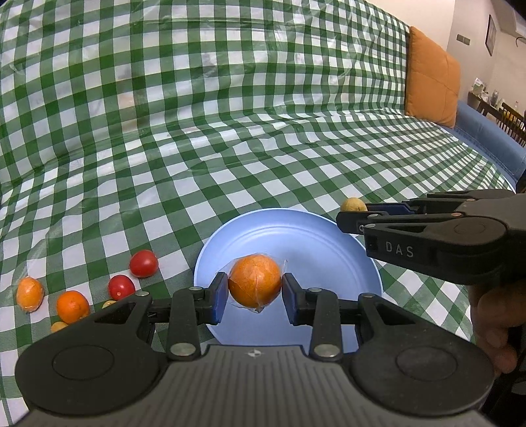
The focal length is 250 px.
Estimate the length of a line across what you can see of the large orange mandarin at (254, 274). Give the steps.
Physical span ≈ 3.5 cm
Opposite edges: (254, 254), (254, 308)
Span in the image = 308 - 254 = 54 px
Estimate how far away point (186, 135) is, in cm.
45.6
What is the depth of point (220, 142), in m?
0.45
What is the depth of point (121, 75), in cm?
35.8
